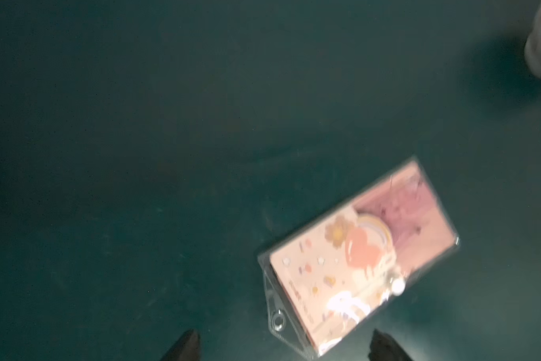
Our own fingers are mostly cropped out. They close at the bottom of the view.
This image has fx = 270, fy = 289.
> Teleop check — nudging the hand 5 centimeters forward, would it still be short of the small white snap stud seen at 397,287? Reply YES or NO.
YES.
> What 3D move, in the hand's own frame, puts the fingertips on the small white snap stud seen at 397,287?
Right: 9.4 centimeters, down: 7.9 centimeters, forward: 11.0 centimeters.
